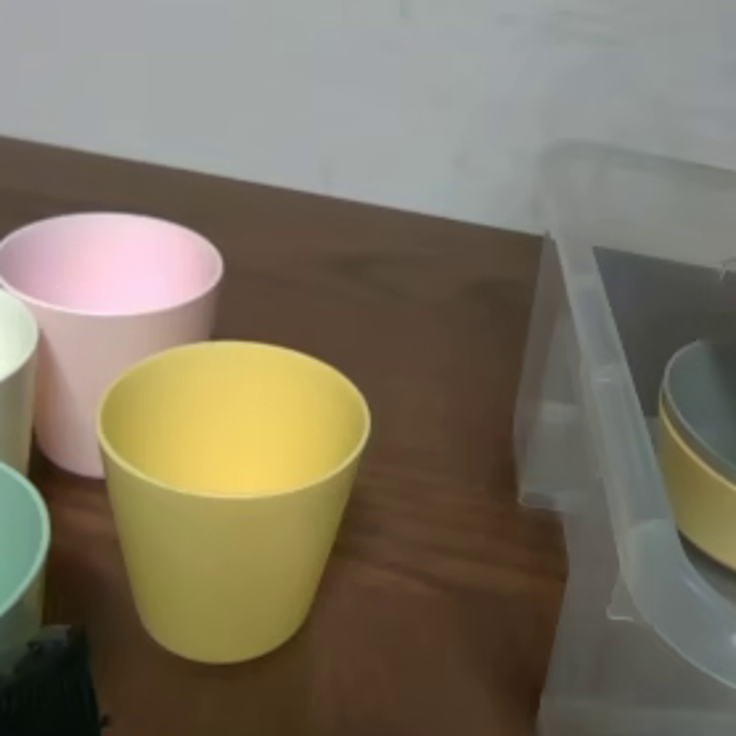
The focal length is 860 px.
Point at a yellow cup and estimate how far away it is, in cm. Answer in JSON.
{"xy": [234, 424], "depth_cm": 29.2}
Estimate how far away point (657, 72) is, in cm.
56.0
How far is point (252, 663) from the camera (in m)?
0.280
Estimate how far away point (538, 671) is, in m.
0.302
